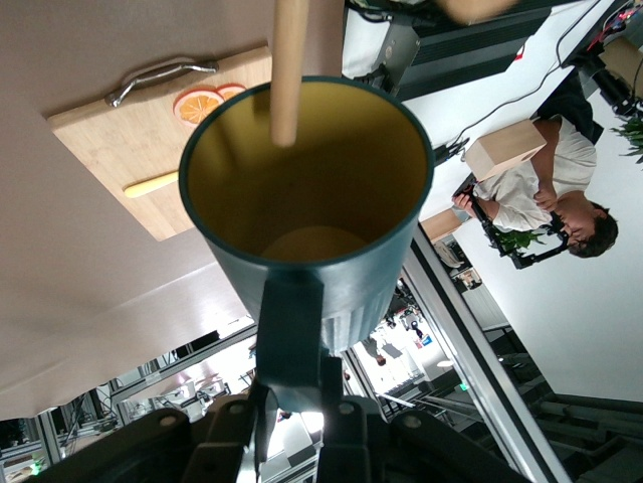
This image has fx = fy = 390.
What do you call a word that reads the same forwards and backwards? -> A palindrome
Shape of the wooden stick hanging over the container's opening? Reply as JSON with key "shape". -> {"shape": "cylinder"}
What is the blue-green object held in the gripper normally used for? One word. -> Drinking
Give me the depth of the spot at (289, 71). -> ~123 millimeters.
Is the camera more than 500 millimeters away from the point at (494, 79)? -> Yes.
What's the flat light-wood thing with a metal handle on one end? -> It looks like a wooden cutting board or serving board.
